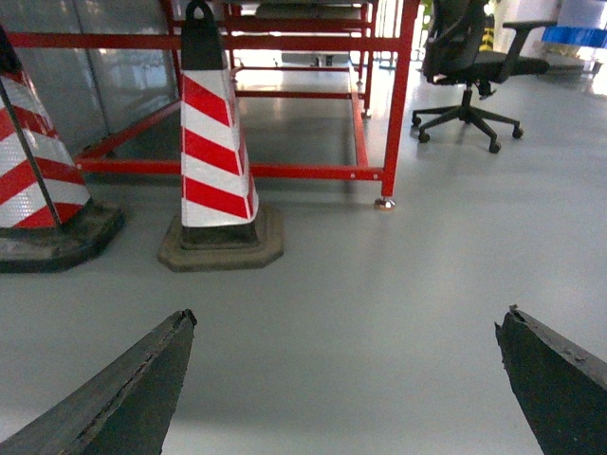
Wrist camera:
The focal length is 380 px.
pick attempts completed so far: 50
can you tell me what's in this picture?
two dark gripper fingers reach over a smooth grey floor, with red and white striped traffic cones, a red metal frame and a black office chair further back.

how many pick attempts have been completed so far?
50 pick attempts

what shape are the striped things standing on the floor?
they're tall and tapered, narrower at the top than at the bottom.

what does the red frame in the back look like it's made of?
it looks like it's made of painted metal.

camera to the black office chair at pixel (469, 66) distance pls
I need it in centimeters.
Somewhere near 184.1 centimeters.

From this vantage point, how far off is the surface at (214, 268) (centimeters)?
The depth is 107.9 centimeters.

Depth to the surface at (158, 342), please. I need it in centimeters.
The surface at (158, 342) sits about 8.7 centimeters away.

